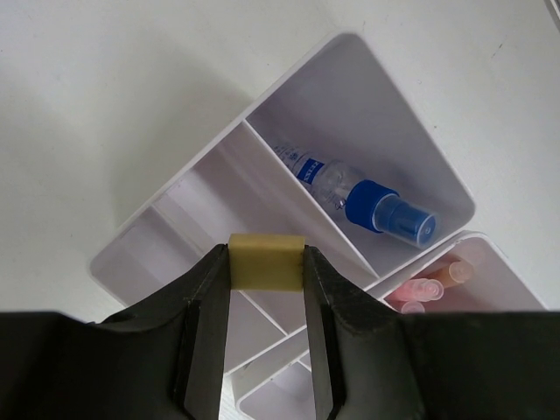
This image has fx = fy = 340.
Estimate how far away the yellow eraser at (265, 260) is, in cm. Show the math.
True size: about 2.4 cm
Opposite edges: (264, 290), (266, 235)
Size in pixels = sqrt((266 - 264)^2 + (290 - 235)^2) = 55 px
Distance = focal length * true size / size in pixels = 340 * 2.4 / 55 = 14.8 cm
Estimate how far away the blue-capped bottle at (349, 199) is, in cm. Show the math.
True size: about 2.6 cm
Opposite edges: (338, 219), (363, 175)
Size in pixels = sqrt((363 - 338)^2 + (219 - 175)^2) = 51 px
Distance = focal length * true size / size in pixels = 340 * 2.6 / 51 = 17.3 cm
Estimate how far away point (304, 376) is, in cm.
27.7
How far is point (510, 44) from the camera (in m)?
0.300
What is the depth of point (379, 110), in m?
0.138
